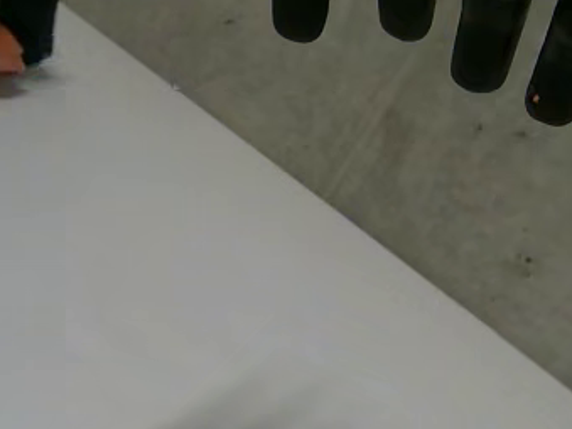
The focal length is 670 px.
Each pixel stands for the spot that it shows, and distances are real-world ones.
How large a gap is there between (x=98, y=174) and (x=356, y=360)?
9.39 inches

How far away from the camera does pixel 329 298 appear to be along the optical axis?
20.93 inches

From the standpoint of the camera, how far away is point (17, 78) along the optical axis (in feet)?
1.957

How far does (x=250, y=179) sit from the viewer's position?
67.8 cm

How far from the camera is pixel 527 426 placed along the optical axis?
514 mm

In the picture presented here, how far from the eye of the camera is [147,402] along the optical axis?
1.072 feet

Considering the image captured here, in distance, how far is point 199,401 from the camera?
1.140 ft

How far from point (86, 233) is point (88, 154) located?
12.2 centimetres

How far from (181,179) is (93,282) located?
209mm

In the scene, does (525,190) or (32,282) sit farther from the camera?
(525,190)

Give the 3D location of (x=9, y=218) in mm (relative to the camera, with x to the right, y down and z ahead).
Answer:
(-168, 3, 402)

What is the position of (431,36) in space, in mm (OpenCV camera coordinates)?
(142, -173, 670)

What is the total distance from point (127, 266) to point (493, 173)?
0.388 m

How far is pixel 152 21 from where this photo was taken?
834 mm

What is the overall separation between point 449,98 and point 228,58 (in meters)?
0.265

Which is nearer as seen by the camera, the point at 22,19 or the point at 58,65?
the point at 22,19

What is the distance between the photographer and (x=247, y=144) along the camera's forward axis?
2.550ft

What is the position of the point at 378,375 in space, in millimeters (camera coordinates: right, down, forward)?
(65, 114, 463)

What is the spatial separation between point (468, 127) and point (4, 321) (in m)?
0.483

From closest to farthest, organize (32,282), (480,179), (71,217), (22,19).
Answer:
(32,282), (71,217), (22,19), (480,179)

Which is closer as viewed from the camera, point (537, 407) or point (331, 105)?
point (537, 407)

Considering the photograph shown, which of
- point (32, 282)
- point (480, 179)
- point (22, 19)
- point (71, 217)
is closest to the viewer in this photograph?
point (32, 282)

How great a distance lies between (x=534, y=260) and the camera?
0.642 metres
